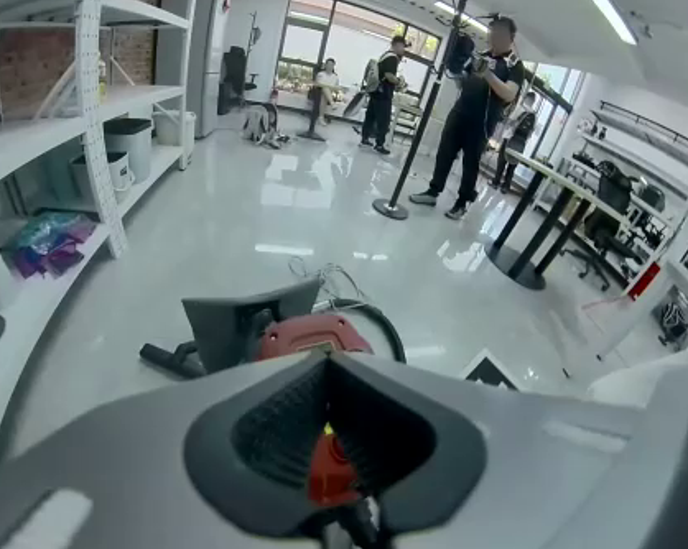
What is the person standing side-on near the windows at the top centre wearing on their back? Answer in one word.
Backpack
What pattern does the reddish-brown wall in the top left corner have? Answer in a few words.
A brick pattern
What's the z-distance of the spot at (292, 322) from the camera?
roughly 1.2 ft
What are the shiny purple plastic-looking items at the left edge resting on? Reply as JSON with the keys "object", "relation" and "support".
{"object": "shiny purple items", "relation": "on", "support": "white shelf"}
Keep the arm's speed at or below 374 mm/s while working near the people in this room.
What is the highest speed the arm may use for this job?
The arm may move at no more than 374 mm/s.
